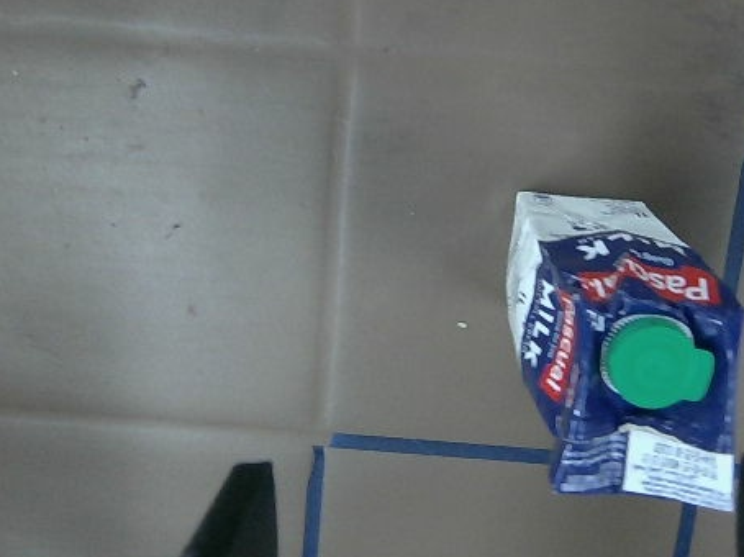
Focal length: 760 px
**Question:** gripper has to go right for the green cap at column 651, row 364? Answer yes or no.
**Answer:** Yes

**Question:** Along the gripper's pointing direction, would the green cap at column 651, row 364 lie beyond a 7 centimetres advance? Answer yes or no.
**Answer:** Yes

